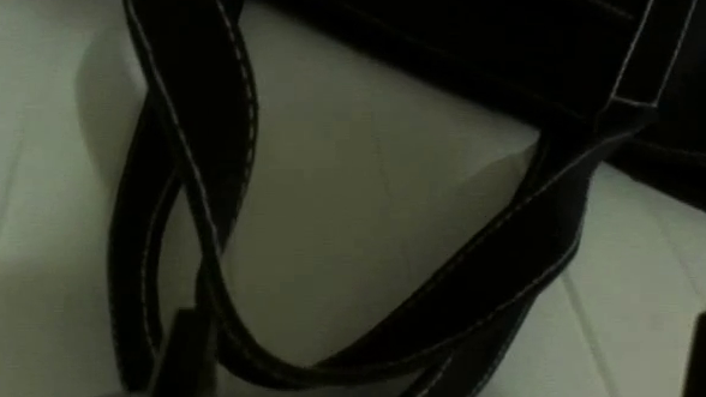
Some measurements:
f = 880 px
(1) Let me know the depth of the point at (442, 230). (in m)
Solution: 0.418 metres
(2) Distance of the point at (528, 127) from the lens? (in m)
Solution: 0.529 metres
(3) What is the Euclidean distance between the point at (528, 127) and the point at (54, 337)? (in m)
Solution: 0.328 metres
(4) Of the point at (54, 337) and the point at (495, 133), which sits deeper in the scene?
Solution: The point at (495, 133)
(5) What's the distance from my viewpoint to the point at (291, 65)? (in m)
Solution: 0.484 metres
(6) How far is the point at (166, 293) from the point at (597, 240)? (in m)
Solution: 0.239 metres
